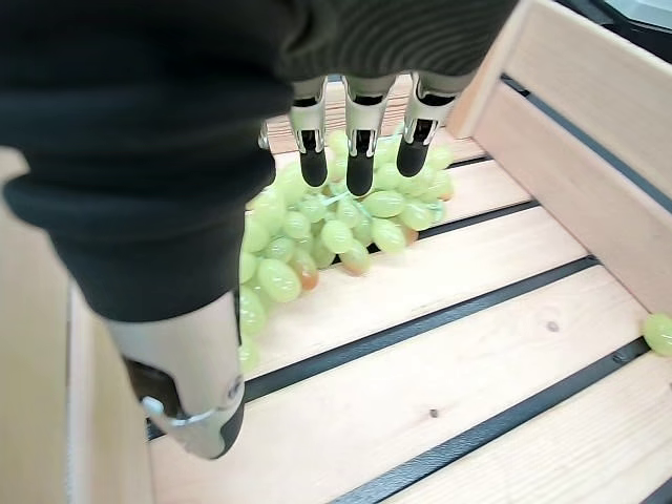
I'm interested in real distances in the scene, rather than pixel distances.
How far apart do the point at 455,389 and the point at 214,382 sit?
19.3cm

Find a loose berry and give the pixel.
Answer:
(657, 331)

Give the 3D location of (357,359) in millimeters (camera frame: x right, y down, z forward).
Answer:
(25, 61, 222)

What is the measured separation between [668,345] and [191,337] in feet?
1.077

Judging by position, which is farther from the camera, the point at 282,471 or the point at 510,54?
the point at 510,54

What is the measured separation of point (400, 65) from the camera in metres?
0.065

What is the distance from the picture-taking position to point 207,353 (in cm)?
6.8

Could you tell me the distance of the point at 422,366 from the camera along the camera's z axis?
0.740 ft

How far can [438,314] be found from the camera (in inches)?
9.70

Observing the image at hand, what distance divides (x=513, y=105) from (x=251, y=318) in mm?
320

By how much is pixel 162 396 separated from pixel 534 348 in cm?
25.8

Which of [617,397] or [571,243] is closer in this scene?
[617,397]

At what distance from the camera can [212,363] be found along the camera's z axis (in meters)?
0.070

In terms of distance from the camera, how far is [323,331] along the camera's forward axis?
0.754ft

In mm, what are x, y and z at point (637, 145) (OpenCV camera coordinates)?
(237, -92, 246)

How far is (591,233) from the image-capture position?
0.291m

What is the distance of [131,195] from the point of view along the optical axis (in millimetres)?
47
